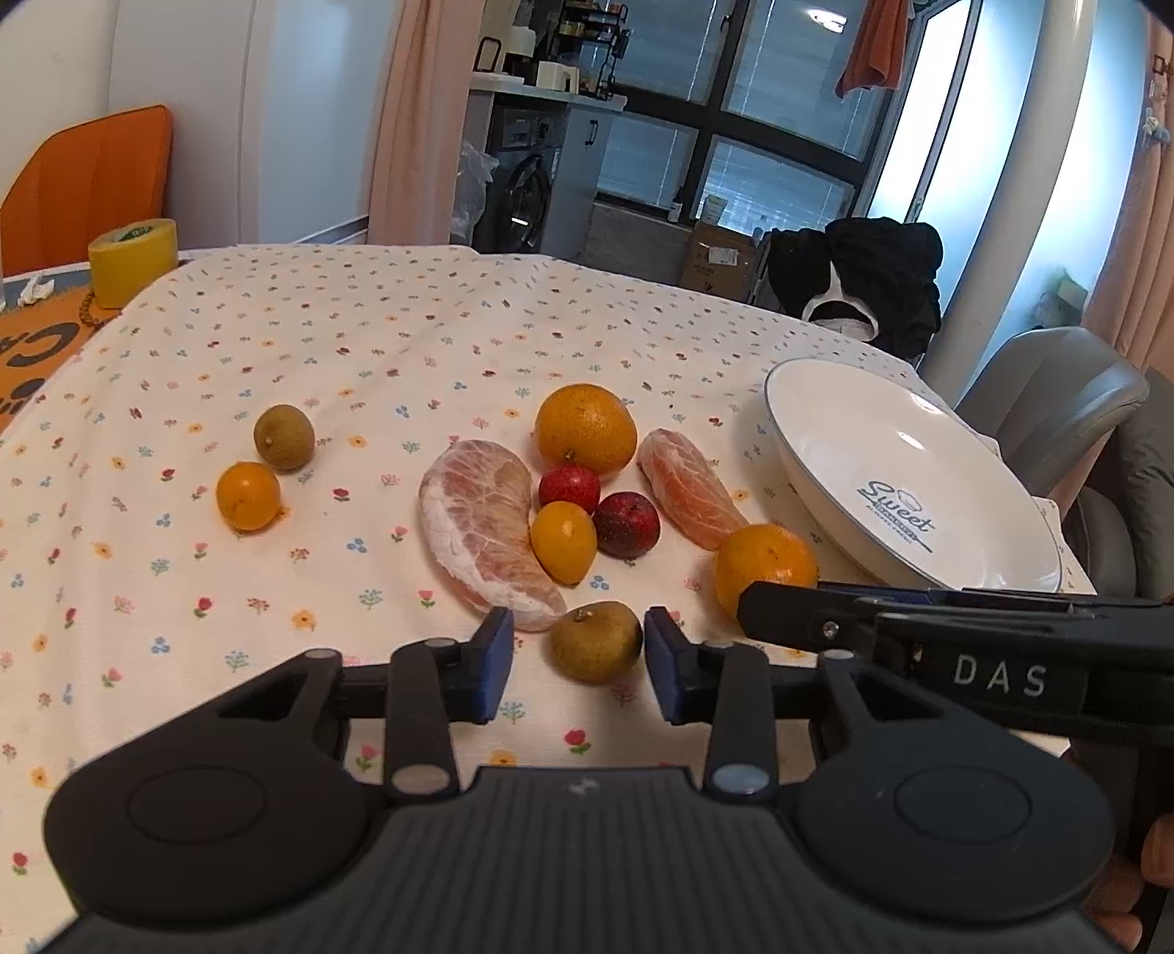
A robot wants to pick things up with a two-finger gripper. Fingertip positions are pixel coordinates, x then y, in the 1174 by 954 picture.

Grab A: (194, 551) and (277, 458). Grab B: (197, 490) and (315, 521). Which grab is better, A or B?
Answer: B

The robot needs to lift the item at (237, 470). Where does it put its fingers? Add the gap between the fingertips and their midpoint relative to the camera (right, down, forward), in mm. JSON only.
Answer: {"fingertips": [[195, 523], [307, 490]], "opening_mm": 48, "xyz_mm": [-125, 6, 179]}

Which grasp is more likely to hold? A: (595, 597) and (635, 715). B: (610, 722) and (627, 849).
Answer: A

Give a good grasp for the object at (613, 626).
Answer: [[591, 597], [614, 720]]

